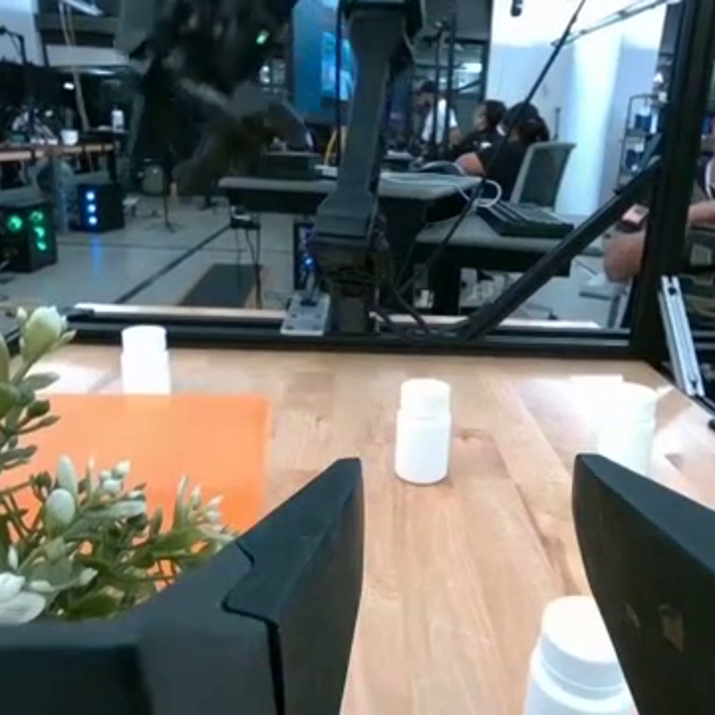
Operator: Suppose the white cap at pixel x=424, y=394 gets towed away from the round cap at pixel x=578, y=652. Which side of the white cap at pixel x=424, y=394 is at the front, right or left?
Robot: Left.
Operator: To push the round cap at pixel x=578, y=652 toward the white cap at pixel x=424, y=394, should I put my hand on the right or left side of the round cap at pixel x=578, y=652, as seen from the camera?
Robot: Right.
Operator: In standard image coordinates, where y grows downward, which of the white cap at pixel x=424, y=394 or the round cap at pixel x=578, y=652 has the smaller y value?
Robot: The white cap.
